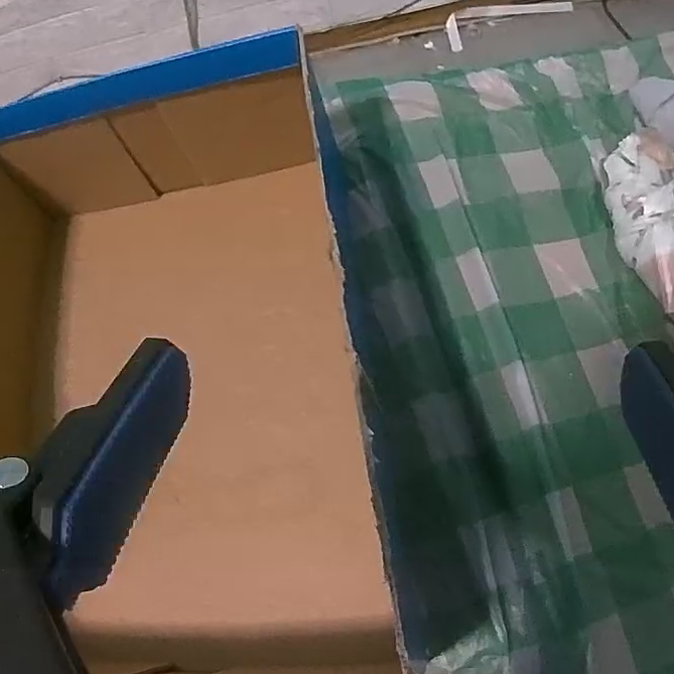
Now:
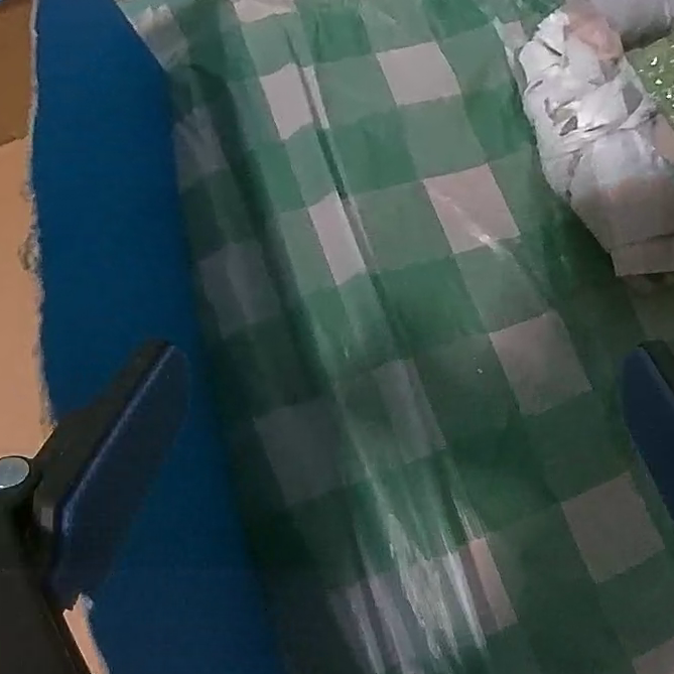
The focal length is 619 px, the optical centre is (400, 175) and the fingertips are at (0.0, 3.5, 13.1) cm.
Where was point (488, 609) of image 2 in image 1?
[573, 538]
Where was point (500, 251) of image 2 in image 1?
[585, 297]
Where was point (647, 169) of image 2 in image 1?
out of view
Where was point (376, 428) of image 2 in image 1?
[502, 407]
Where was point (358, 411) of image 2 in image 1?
[489, 396]
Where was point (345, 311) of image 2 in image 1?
[482, 329]
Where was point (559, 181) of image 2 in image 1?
[628, 251]
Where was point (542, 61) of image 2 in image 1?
[621, 169]
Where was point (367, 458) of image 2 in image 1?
[495, 427]
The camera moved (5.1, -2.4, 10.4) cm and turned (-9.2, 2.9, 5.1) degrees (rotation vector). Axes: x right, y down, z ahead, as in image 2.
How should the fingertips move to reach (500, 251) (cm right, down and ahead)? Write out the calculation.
Same point in image 1: (585, 297)
Lens distortion: too large to triangulate
Depth ≈ 24.1 cm
Right of the camera = (x - centre x) * depth / focal length = (500 - 400) * 24.1 / 619 = 3.9 cm
Down from the camera = (y - centre y) * depth / focal length = (251 - 175) * 24.1 / 619 = 3.0 cm
From the fingertips = (right, down, depth) - fingertips = (3.9, 3.0, 24.1) - (0.0, 3.5, 13.1) = (3.9, -0.5, 11.0) cm
Between the fingers? no
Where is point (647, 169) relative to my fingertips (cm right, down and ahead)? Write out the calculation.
Same point in image 1: out of view, so can't triangulate
Depth ≈ 22.2 cm
Right of the camera ≈ 9.4 cm
Down from the camera ≈ -0.2 cm
From the fingertips = (right, down, depth) - fingertips = (9.4, -0.2, 22.2) - (0.0, 3.5, 13.1) = (9.4, -3.7, 9.1) cm
Between the fingers? no
